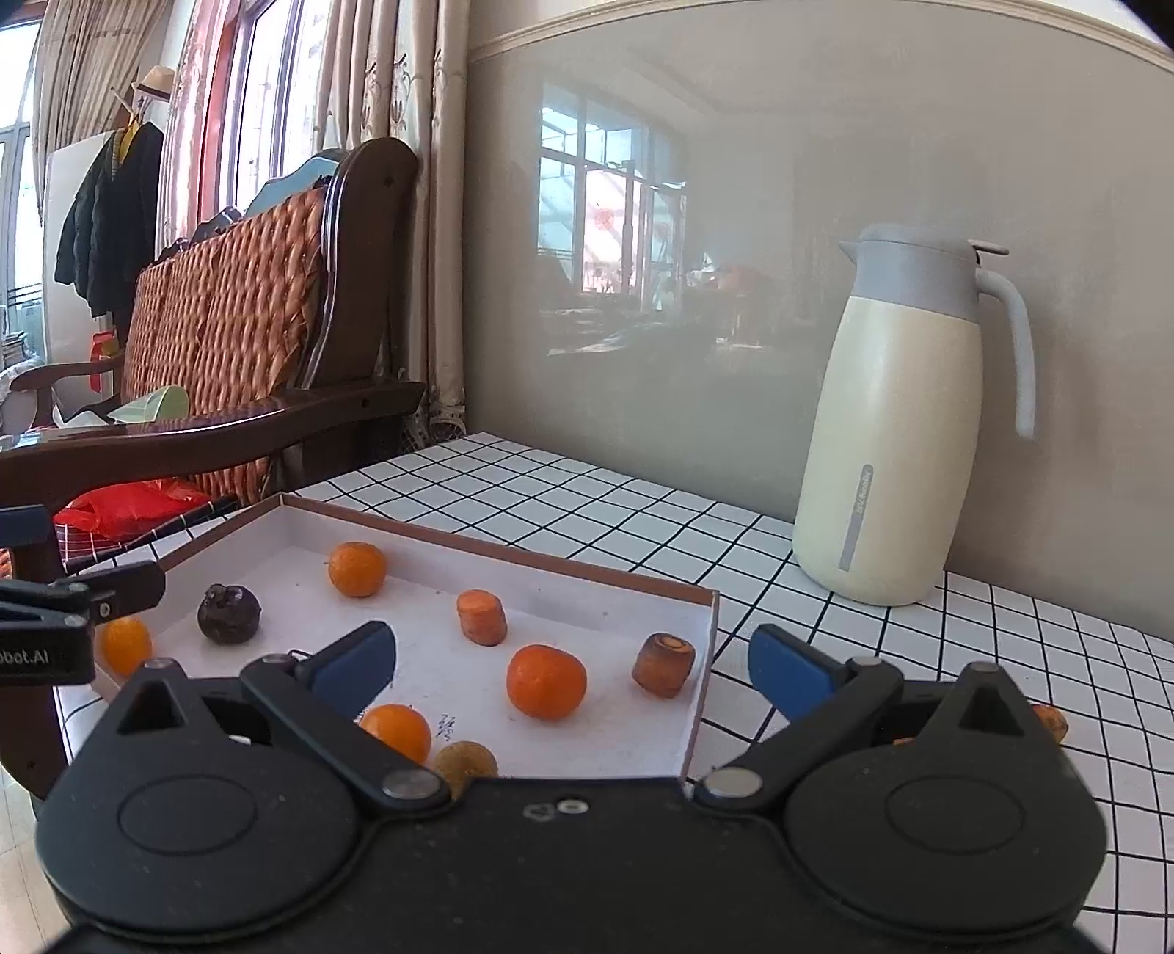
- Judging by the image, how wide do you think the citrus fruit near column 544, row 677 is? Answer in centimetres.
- roughly 3.9 centimetres
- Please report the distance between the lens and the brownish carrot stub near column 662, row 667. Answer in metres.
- roughly 0.266 metres
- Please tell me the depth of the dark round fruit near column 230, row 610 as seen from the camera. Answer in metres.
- roughly 0.279 metres
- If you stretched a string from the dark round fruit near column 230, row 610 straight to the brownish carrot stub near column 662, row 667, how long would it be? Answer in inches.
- roughly 10.0 inches
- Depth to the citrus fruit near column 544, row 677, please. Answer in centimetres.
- roughly 24.9 centimetres
